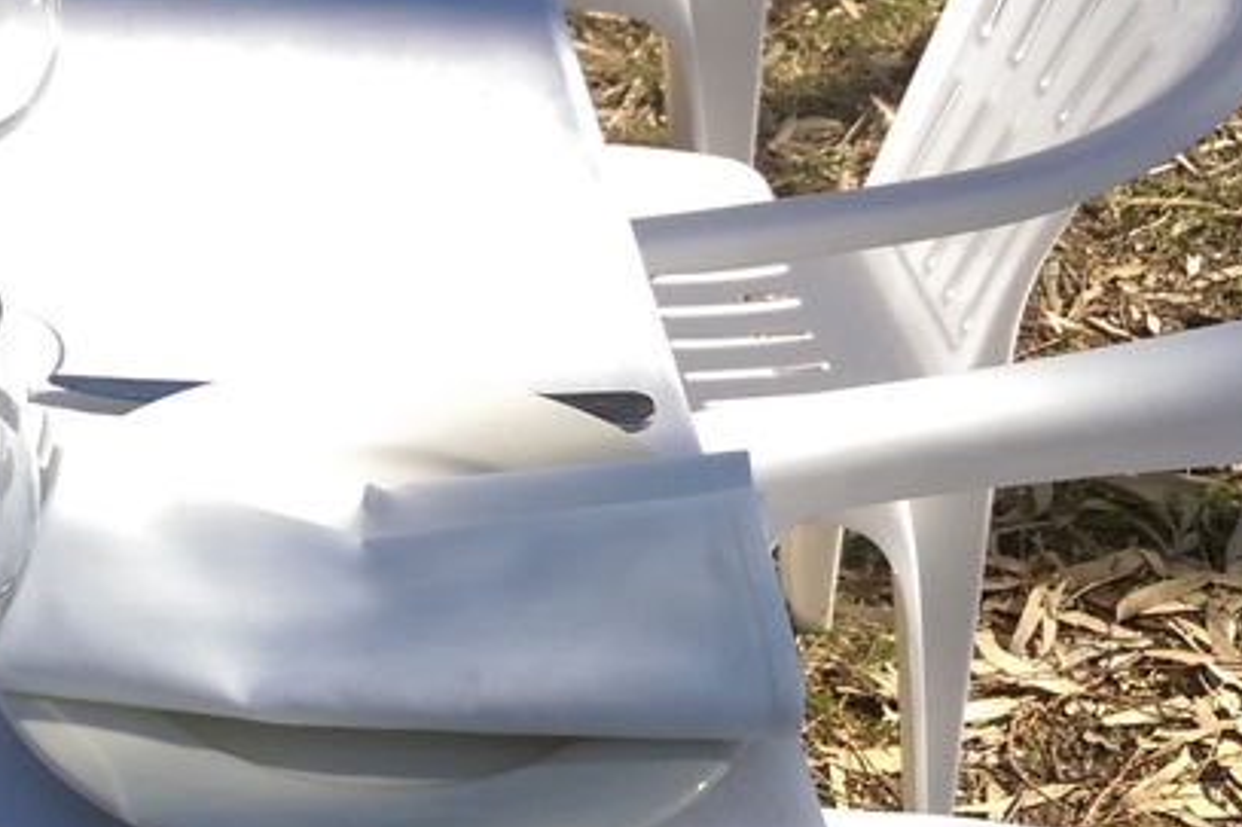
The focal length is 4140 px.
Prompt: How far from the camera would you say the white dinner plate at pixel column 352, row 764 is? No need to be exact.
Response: 117 cm

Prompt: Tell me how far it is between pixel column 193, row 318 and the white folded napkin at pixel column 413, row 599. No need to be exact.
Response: 22 cm

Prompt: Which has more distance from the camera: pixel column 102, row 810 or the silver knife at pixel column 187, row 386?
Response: The silver knife at pixel column 187, row 386

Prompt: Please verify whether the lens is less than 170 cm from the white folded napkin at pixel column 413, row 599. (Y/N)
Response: Y

